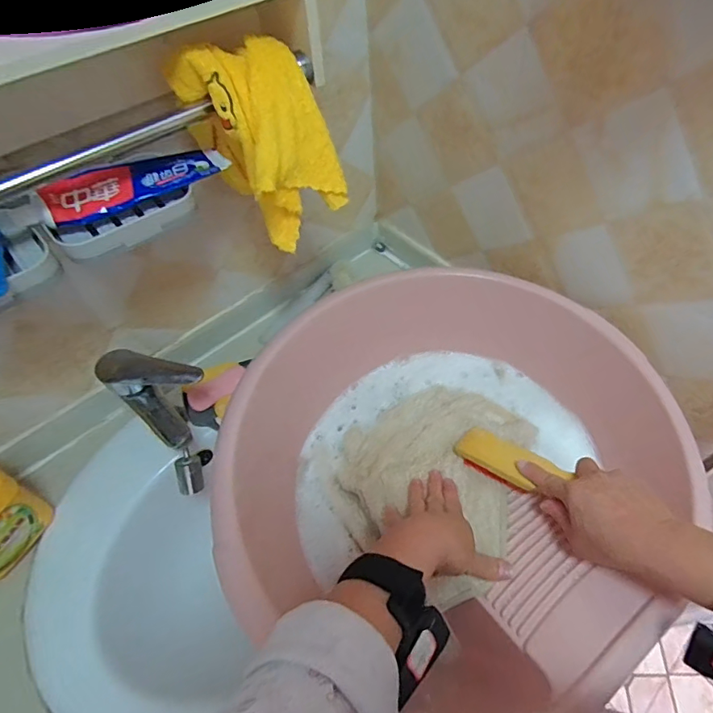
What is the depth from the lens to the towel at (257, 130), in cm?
46.3
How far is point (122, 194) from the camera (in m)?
0.43
